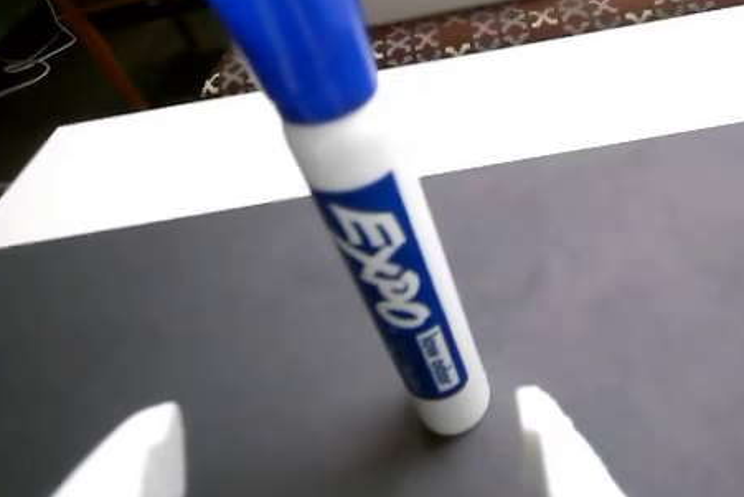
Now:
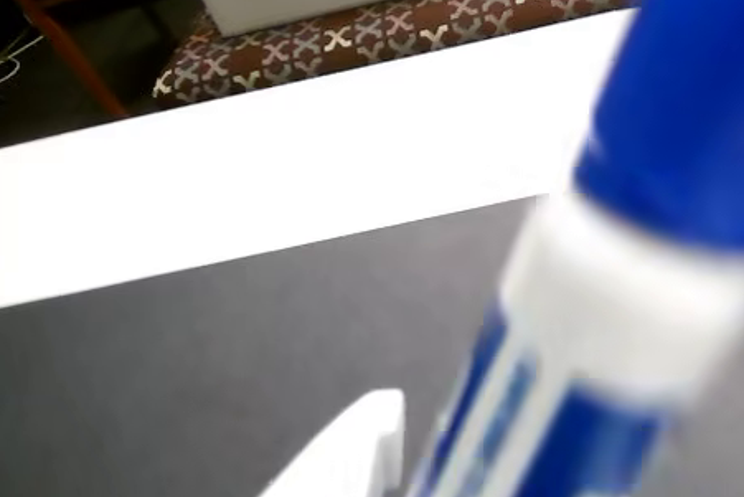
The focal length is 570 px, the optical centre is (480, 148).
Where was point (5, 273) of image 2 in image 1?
[139, 199]
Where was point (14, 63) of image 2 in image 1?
[44, 66]
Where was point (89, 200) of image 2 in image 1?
[201, 151]
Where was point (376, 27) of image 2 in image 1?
[406, 42]
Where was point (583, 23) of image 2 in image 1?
[588, 36]
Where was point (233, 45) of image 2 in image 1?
hidden
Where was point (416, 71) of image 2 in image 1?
[456, 67]
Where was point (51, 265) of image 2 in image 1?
[177, 194]
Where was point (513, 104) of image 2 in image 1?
[532, 92]
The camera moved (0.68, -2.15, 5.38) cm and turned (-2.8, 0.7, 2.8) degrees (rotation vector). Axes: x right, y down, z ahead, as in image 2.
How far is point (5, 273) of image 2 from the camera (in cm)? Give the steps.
Match in image 1: (139, 199)
Lens distortion: small
Corrected for the turn = (139, 199) rotated by (2.8, -0.7, -2.8) degrees = (133, 188)
Shift in x = 133 - 5 = 128 px
Pixels from centre = 133 - 480 = -347 px
Depth = (focal length × move right - pixels from centre × move ahead) / shift = (570 × 0.68 - (-347) × 5.38) / 128 = (387.6 - (-1866.86)) / 128 = 2254.46 / 128 = 17.6 cm
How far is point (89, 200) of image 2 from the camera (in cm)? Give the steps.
Match in image 1: (201, 151)
Lens distortion: small
Corrected for the turn = (201, 151) rotated by (2.8, -0.7, -2.8) degrees = (192, 137)
Shift in x = 192 - 89 = 103 px
Pixels from centre = 192 - 480 = -288 px
Depth = (focal length × move right - pixels from centre × move ahead) / shift = (570 × 0.68 - (-288) × 5.38) / 103 = (387.6 - (-1549.44)) / 103 = 1937.04 / 103 = 18.8 cm
